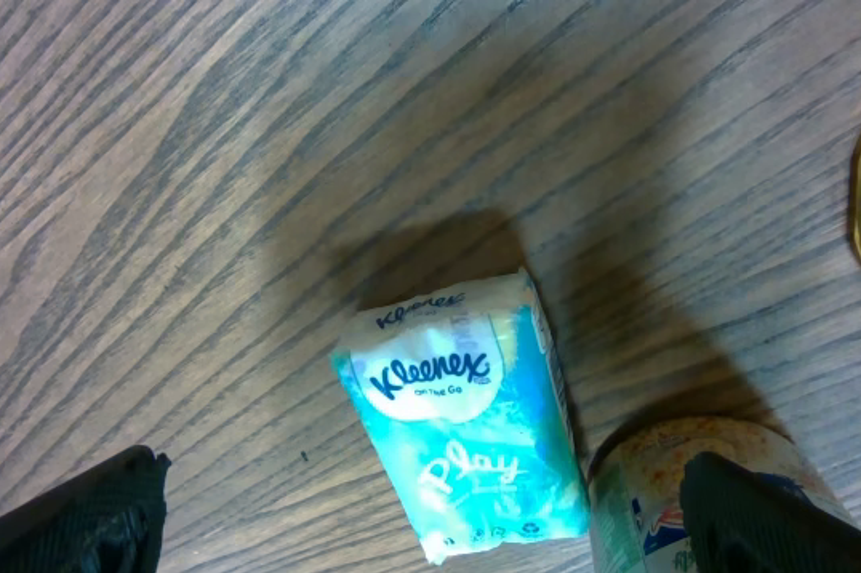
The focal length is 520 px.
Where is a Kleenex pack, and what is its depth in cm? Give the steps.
Position in the image: (445, 359)
Endpoints: (376, 451), (562, 397)
Apparent size = √((562 - 376)² + (451 - 397)²) = 194 px
Real size ≈ 5.0 cm
Distance = focal length · real size / apparent size = 520 · 5.0 / 194 = 13.4 cm
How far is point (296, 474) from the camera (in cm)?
18.4
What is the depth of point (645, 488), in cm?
13.5
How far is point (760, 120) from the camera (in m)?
0.12
